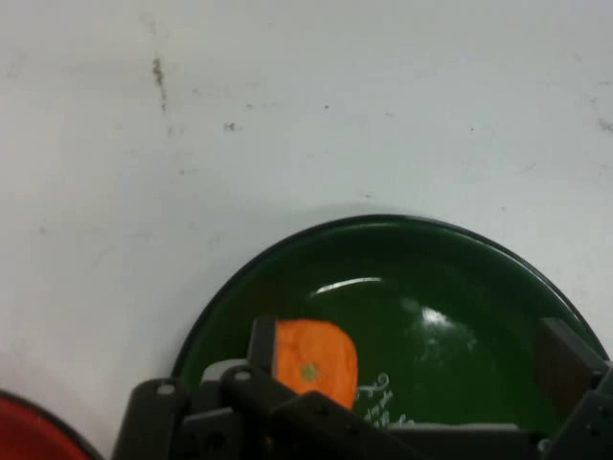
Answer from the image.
What is the depth value of point x=497, y=52? 39.7 cm
How far does the camera sit from point x=512, y=15? 40.8 cm
Quick one: point x=159, y=429 or point x=577, y=130, which is farther out from the camera? Point x=577, y=130
Tell me the distance from the viewpoint to point x=67, y=223. 34.5 cm
Could you check if point x=127, y=262 is closer to the camera than 80 cm? (Y/N) Y
Determine the distance from point x=512, y=15 to point x=67, y=223. 32.6 cm
distance camera point x=115, y=330 32.3 cm
